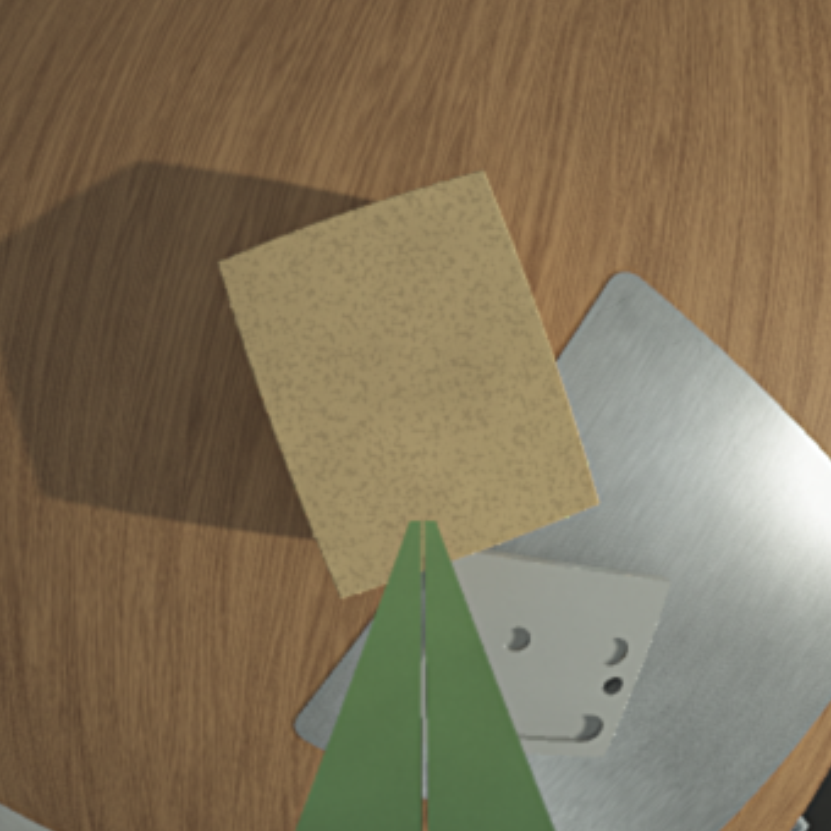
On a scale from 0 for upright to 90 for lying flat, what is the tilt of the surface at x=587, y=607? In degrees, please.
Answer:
90
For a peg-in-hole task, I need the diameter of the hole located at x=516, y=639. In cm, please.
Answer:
1.7
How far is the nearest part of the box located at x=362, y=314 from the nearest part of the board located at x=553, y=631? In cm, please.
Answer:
1.7
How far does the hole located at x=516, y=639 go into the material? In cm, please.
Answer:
0.5
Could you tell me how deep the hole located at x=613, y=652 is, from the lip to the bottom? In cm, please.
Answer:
0.4
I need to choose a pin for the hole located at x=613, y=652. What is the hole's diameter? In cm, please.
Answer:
2.1
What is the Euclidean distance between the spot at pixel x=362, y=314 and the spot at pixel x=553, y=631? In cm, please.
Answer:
22.0
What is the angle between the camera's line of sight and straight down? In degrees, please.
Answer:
4
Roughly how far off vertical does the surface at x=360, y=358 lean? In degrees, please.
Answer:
90
